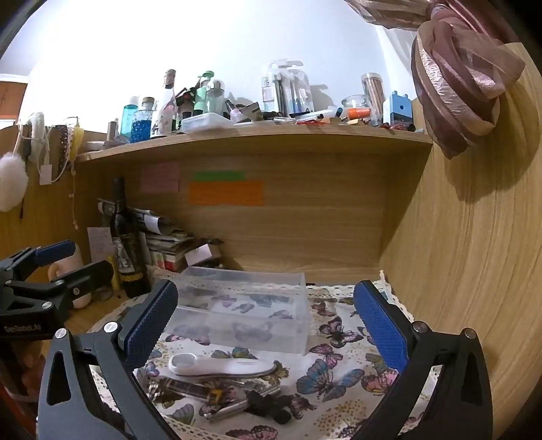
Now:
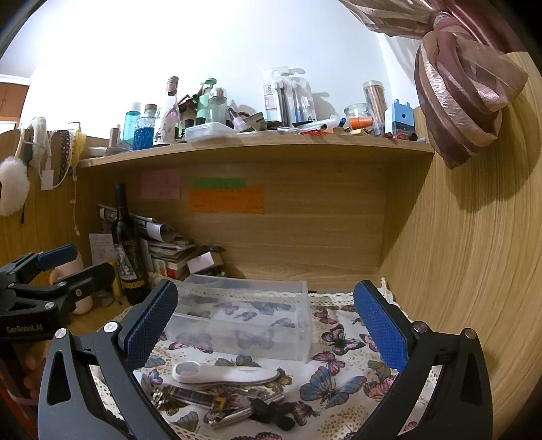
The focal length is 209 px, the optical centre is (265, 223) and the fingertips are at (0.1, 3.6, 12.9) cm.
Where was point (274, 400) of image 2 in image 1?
[270, 392]
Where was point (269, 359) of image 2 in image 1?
[266, 351]
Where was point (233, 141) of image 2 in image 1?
[230, 132]
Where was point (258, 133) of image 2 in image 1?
[255, 124]
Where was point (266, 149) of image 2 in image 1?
[263, 139]
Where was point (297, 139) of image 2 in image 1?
[294, 129]
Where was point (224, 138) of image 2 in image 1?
[221, 129]
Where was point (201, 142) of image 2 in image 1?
[198, 133]
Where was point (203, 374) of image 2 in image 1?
[199, 367]
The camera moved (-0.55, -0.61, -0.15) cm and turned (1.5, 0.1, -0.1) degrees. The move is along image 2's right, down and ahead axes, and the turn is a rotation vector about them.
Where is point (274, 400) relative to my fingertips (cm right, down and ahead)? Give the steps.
Same point in image 1: (270, 392)
Lens distortion: too large to triangulate
Depth by eye ≈ 20.5 cm
Right of the camera ≈ 1.2 cm
Down from the camera ≈ 23.7 cm
From the fingertips = (right, down, depth) - fingertips = (1.2, 23.7, 20.5) - (0.1, 3.6, 12.9) = (1.1, 20.1, 7.6) cm
Between the fingers? no
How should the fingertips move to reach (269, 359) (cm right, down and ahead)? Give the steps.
Same point in image 1: (266, 351)
Lens distortion: too large to triangulate
Depth by eye ≈ 28.9 cm
Right of the camera ≈ 0.6 cm
Down from the camera ≈ 22.1 cm
From the fingertips = (right, down, depth) - fingertips = (0.6, 22.1, 28.9) - (0.1, 3.6, 12.9) = (0.5, 18.5, 16.0) cm
Between the fingers? no
